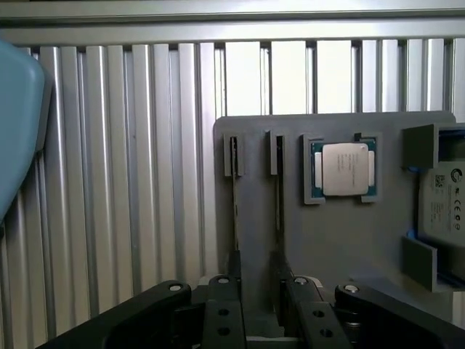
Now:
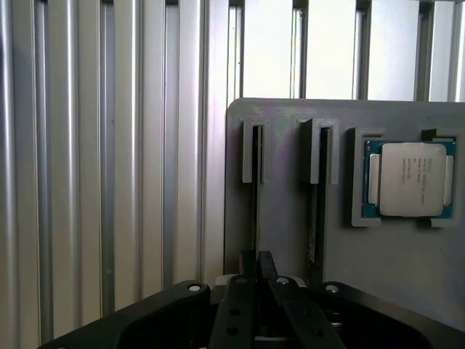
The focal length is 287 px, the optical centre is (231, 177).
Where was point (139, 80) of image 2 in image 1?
[152, 106]
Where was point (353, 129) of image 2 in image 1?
[302, 135]
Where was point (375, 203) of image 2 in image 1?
[320, 187]
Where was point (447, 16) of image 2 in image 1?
[372, 49]
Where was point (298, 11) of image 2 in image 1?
[266, 50]
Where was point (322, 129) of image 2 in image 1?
[277, 137]
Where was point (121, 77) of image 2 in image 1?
[139, 104]
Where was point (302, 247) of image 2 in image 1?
[272, 220]
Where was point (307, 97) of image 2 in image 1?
[272, 112]
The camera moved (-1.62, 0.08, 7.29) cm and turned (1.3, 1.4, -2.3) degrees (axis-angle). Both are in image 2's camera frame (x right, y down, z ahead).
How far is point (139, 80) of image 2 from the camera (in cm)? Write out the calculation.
In image 1: (152, 106)
Lens distortion: small
Corrected for the turn = (152, 106) rotated by (-1.3, -1.4, 2.3) degrees = (148, 109)
Disparity in y = 109 - 80 = 29 px
Pixels from centre = 109 - 177 = -68 px
Depth = (focal length × move down - pixels from centre × move ahead) / disparity = (287 × 0.08 - (-68) × 7.29) / 29 = (22.96 - (-495.72)) / 29 = 518.68 / 29 = 17.9 cm
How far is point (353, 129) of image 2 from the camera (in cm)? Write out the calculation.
In image 1: (302, 135)
Lens distortion: small
Corrected for the turn = (302, 135) rotated by (-1.3, -1.4, 2.3) degrees = (296, 145)
Disparity in x = 296 - 353 = -57 px
Pixels from centre = 296 - 231 = 65 px
Depth = (focal length × move right - pixels from centre × move ahead) / disparity = (287 × (-1.62) - 65 × 7.29) / (-57) = (-464.94 - 473.85) / (-57) = -938.79 / (-57) = 16.5 cm
